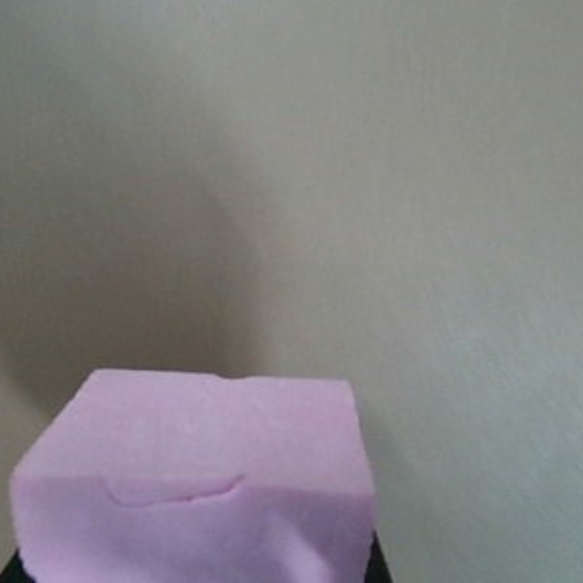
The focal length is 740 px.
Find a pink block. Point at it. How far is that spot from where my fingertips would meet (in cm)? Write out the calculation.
Where the fingertips would meet: at (204, 580), depth ~ 16.4 cm
Pink block: at (196, 517), depth ~ 12.4 cm
Forward = object depth - fingertip depth = 12.4 - 16.4 = -4.0 cm
Right of the fingertips ~ 0.1 cm
Down from the fingertips ~ -2.6 cm
Straight-line distance = sqrt(forward**2 + right**2 + down**2) = sqrt((-4.0)**2 + 0.1**2 + (-2.6)**2) = 4.8 cm
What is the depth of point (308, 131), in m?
0.216
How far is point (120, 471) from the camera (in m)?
0.125
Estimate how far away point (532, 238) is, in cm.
22.2
